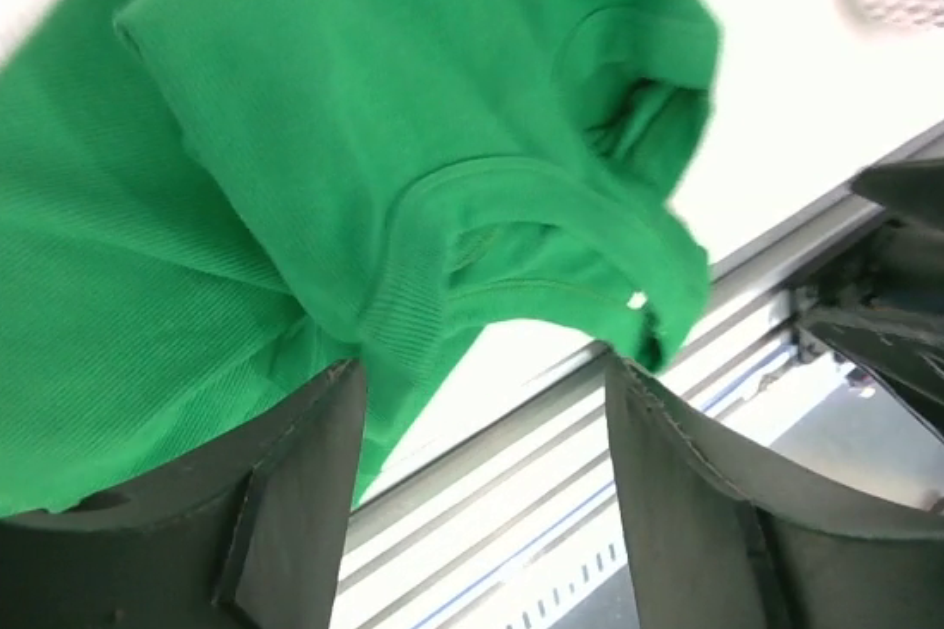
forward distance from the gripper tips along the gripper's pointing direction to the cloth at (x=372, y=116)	0.083 meters
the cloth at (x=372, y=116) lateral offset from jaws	Left: 0.033 meters
